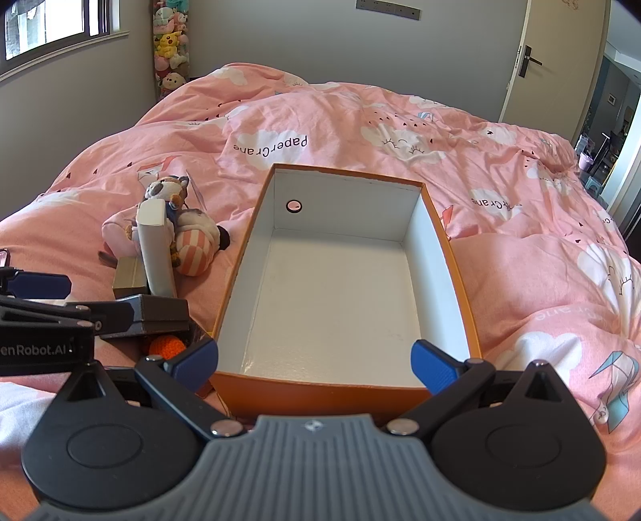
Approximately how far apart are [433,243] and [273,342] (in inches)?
9.09

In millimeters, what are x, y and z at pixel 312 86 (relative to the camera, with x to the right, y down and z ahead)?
(-16, -768, 1091)

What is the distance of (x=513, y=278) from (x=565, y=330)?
109mm

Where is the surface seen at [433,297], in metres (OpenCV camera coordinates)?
(0.142, 0.033, 0.344)

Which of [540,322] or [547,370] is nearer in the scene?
[547,370]

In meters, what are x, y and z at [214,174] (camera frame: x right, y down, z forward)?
(-0.204, -0.193, 0.558)

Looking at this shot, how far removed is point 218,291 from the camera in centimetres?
37.4

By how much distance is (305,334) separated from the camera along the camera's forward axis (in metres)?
0.360

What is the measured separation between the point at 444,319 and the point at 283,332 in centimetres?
18.9

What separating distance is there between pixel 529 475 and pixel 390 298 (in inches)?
14.87

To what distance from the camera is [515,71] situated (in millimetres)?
1405

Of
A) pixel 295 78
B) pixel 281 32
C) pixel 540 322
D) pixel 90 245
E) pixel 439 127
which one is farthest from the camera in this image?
pixel 281 32

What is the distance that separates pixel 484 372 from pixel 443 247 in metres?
0.275

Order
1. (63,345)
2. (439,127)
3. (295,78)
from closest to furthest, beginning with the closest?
(63,345), (439,127), (295,78)

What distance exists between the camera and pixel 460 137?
84.3cm

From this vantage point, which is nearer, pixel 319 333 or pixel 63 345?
pixel 63 345

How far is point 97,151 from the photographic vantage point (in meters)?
0.536

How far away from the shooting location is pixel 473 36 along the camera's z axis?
1359 millimetres

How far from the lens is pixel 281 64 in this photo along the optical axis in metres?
1.747

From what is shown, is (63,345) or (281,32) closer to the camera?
(63,345)

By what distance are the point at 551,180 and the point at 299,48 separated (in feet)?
5.810

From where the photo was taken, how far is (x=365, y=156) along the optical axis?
2.068 feet

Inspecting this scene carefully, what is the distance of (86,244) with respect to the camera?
335mm
